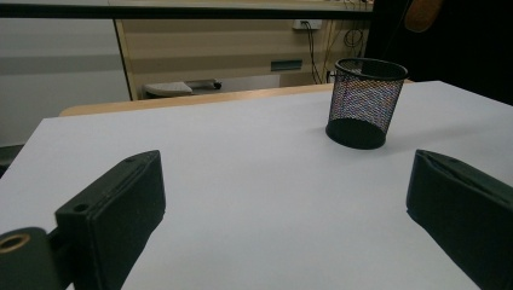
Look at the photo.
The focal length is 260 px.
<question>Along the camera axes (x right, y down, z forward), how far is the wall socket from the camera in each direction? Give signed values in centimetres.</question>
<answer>(34.8, -69.9, 153.1)</answer>
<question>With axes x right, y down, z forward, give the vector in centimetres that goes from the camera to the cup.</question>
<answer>(12.9, -7.6, 30.0)</answer>
